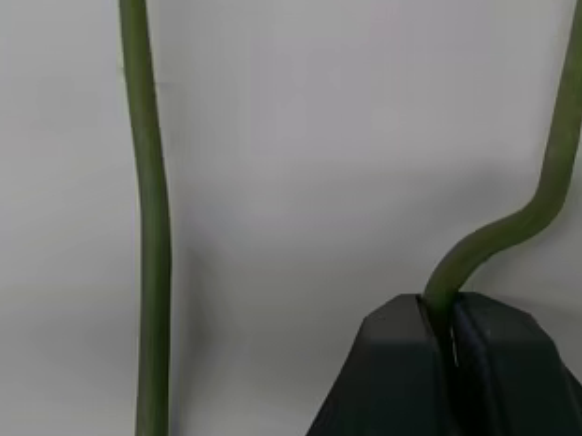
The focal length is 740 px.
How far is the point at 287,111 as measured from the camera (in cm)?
12.0

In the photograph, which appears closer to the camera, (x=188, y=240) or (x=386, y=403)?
(x=386, y=403)

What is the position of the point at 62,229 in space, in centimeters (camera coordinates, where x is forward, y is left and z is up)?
(11.6, 3.4, -0.2)

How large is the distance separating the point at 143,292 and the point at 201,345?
1.1 centimetres

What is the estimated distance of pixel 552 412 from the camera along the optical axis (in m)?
0.067

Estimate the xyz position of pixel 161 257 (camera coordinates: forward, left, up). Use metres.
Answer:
(0.109, 0.018, -0.006)

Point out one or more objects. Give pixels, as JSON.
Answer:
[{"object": "wire hanger", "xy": [577, 79]}]

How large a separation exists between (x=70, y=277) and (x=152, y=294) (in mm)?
15

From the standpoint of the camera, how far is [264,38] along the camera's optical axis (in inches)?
4.84

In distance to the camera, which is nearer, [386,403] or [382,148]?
[386,403]

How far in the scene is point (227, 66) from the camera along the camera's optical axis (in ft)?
0.400

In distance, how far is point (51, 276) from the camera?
11.4 centimetres

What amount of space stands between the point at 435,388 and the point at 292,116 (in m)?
0.060

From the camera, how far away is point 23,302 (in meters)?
0.113

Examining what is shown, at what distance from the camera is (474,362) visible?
76mm

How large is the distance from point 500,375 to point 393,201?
0.048m

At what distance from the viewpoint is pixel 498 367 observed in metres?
0.072
